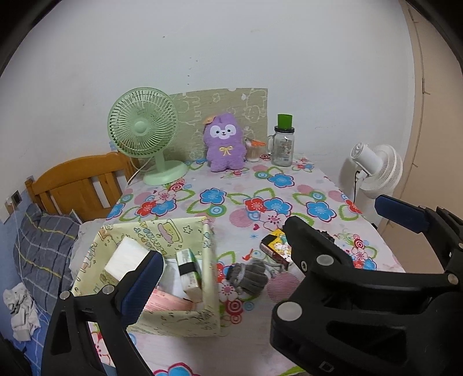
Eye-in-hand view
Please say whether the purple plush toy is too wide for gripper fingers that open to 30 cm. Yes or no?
No

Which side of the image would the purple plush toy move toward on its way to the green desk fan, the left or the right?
left

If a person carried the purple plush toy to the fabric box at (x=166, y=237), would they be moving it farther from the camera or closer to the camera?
closer

